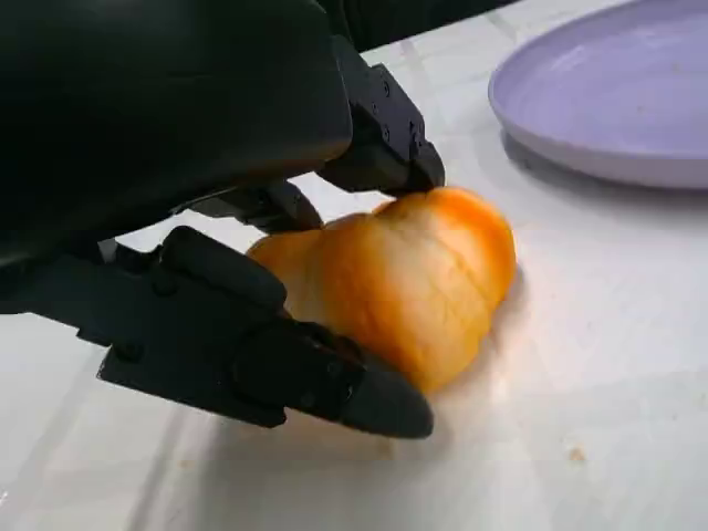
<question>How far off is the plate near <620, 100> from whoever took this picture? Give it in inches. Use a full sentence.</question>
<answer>Seen from the camera, the plate near <620, 100> lies at a depth of 9.4 inches.</answer>
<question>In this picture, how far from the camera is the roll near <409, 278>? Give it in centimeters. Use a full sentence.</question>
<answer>In camera coordinates, the roll near <409, 278> has a depth of 12.7 centimeters.</answer>
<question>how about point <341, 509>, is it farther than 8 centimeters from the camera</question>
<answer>yes</answer>
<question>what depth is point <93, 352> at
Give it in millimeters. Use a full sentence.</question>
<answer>Measured from the camera, point <93, 352> is 224 millimeters away.</answer>
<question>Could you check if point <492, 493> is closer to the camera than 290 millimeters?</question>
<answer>yes</answer>
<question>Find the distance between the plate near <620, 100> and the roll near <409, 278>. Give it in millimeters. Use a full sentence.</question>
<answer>From the plate near <620, 100> to the roll near <409, 278> it is 197 millimeters.</answer>
